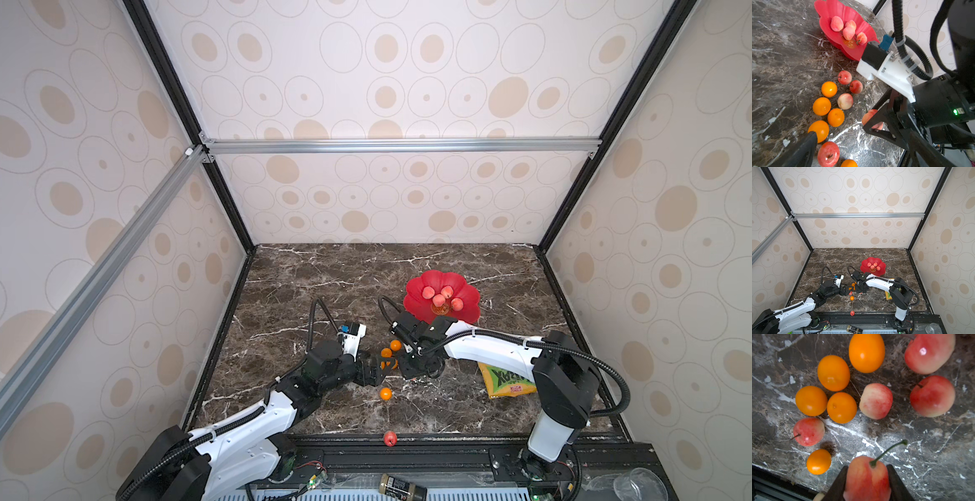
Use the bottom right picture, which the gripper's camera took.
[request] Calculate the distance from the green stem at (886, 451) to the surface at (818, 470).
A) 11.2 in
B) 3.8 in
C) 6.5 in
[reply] B
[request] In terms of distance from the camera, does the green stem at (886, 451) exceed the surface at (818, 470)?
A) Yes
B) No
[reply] B
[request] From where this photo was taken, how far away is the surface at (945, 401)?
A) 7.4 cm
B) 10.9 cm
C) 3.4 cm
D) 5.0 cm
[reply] A
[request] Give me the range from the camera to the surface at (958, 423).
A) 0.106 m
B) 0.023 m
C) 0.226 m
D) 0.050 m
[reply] A
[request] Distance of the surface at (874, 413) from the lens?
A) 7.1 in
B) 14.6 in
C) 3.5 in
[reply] C
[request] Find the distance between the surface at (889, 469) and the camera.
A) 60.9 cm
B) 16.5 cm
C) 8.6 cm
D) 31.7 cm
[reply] C
